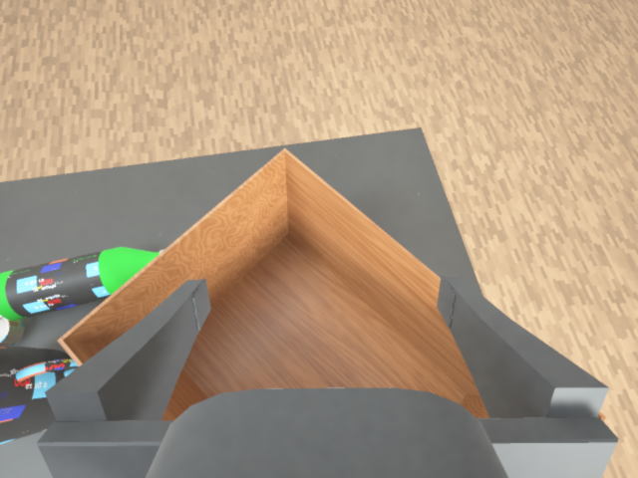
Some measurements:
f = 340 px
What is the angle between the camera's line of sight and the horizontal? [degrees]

69

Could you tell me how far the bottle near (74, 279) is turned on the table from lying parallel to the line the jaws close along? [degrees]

15

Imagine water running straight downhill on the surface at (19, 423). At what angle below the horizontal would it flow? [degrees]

89

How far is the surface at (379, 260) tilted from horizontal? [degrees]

90

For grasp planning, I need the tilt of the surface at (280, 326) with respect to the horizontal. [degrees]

0

